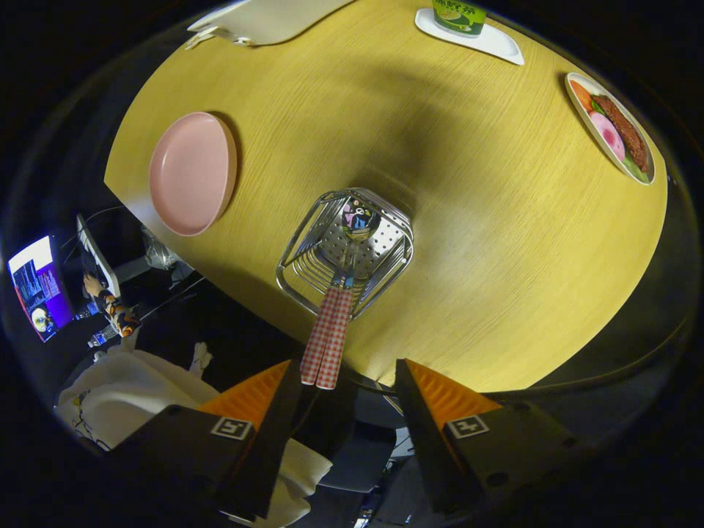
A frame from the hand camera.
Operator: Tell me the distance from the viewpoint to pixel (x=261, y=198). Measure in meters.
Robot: Close to 0.265m.
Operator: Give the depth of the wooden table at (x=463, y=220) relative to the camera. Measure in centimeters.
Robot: I'd estimate 22.3cm.
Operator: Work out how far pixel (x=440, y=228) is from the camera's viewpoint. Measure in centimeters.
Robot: Around 23.1cm.
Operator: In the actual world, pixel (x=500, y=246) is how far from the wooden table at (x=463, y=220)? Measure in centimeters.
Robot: Around 5.4cm, point to point.
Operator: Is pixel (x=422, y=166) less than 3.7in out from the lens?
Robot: No
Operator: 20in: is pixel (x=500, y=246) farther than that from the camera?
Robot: No
